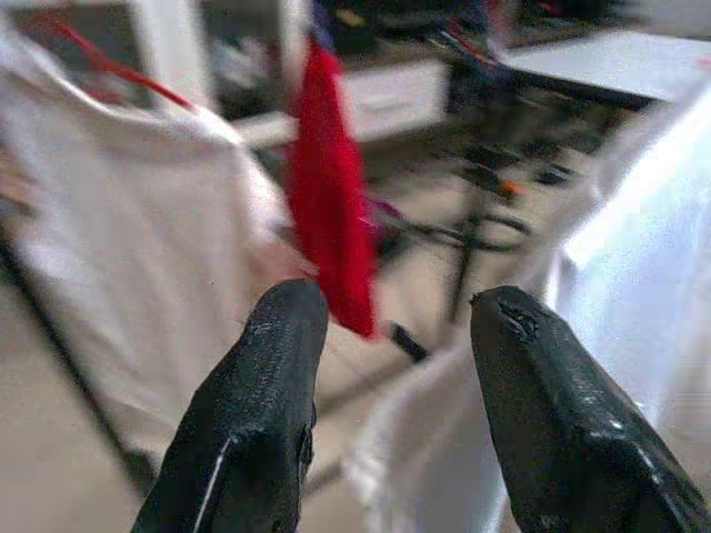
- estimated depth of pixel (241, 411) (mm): 60
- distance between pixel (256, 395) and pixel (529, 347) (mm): 43
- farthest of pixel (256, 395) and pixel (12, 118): pixel (12, 118)
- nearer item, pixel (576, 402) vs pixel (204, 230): pixel (576, 402)
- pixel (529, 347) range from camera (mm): 72
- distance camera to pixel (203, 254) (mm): 478
